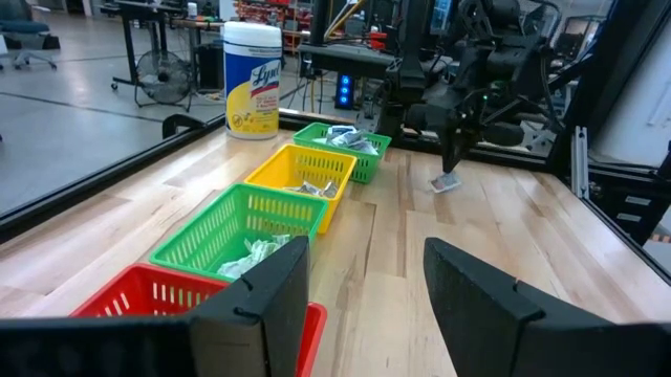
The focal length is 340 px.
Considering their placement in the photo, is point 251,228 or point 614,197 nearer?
point 251,228

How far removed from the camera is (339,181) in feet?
1.748

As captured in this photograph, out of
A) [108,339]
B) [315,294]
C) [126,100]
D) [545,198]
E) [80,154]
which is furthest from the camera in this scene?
[126,100]

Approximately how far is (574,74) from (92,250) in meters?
0.839

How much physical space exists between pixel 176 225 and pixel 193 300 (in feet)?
0.580

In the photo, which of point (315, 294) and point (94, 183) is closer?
point (315, 294)

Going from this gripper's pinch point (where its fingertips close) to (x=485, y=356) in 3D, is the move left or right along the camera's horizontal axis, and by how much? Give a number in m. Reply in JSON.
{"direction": "right", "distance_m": 0.021}

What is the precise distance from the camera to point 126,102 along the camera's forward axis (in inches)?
119.74

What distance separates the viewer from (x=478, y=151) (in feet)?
2.526

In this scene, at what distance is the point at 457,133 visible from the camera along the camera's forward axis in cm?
53.8

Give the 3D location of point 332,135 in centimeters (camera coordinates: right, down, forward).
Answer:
(-1.0, -10.5, 62.9)

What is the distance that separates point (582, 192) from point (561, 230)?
0.190 metres

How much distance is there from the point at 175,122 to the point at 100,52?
4.670m

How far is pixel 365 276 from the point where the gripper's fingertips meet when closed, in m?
0.285

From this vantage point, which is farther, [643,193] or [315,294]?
[643,193]

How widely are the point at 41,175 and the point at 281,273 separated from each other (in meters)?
2.370

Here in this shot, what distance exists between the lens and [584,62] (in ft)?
2.112

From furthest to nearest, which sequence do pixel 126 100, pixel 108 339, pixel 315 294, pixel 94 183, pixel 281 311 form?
pixel 126 100 → pixel 94 183 → pixel 315 294 → pixel 281 311 → pixel 108 339

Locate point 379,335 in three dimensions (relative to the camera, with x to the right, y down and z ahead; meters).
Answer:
(0.038, 0.133, 0.313)

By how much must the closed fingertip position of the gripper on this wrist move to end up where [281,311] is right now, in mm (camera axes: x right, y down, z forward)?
(-22, 6, -38)

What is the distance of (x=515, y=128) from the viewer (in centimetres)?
48.0

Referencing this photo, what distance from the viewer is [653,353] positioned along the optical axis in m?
0.038

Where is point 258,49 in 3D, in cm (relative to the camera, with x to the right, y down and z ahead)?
(-15.3, -27.4, 64.8)

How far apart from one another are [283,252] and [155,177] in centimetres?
51.5

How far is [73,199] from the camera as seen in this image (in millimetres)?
435

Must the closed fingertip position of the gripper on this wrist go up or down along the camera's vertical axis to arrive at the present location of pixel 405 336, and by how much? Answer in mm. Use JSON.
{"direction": "down", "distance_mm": 116}

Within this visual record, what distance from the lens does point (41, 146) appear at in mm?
2124
